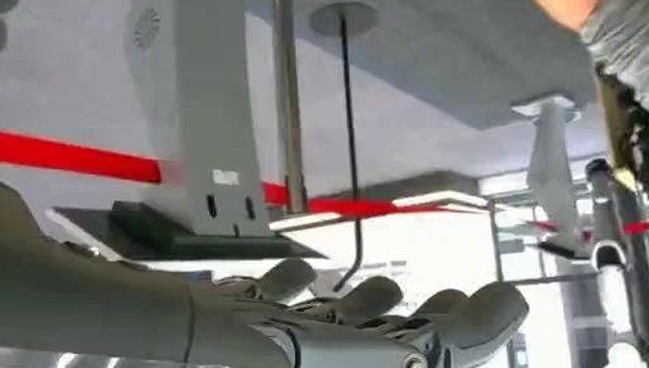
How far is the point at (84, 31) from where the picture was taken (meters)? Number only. 2.060
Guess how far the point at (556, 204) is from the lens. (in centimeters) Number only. 297.6
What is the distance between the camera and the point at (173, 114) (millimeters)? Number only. 1090
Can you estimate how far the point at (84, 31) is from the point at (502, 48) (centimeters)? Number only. 171.1
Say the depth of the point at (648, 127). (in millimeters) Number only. 1562
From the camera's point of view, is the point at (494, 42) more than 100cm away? Yes.
